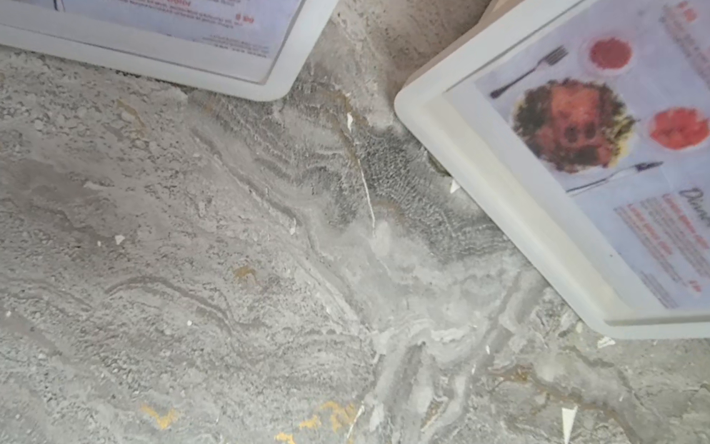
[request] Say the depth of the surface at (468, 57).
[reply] 0.197 m
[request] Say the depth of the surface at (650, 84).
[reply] 0.179 m
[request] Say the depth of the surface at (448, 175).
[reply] 0.241 m
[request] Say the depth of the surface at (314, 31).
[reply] 0.164 m
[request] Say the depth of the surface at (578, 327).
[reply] 0.272 m
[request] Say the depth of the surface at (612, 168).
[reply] 0.207 m
